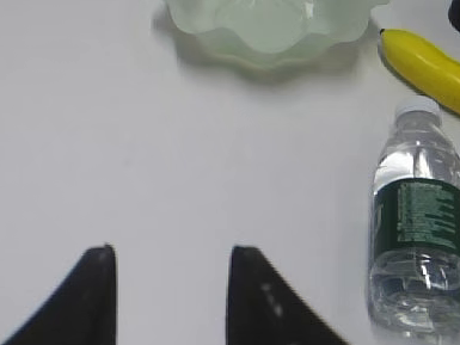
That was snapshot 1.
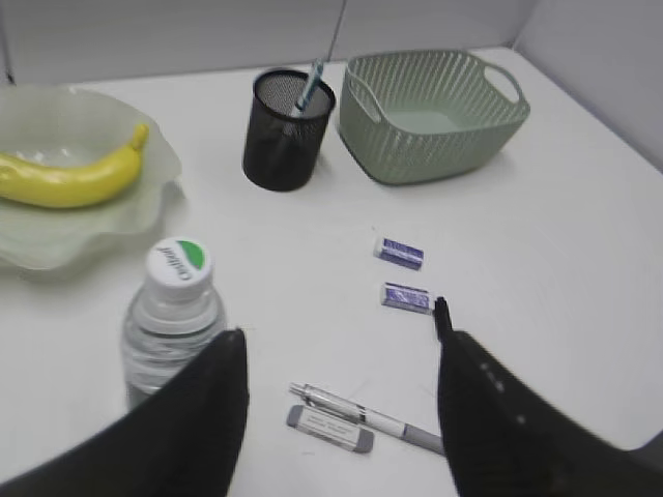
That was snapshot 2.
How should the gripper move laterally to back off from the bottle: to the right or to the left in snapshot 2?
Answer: right
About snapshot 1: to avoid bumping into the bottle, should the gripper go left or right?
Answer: left
